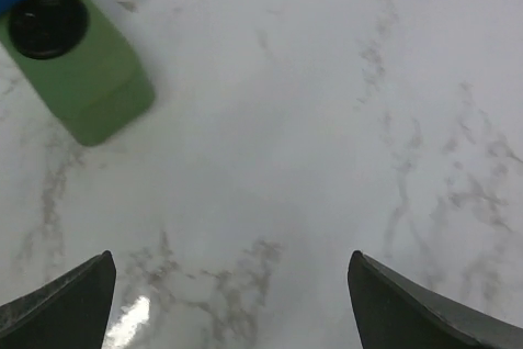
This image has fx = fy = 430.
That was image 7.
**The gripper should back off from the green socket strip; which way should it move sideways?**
Right

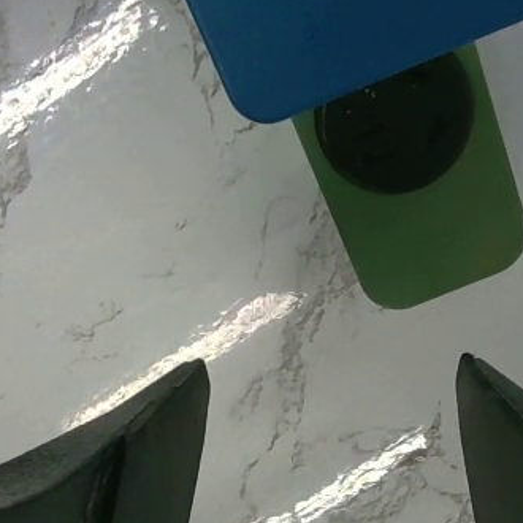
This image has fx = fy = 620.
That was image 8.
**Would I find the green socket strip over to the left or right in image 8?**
Right

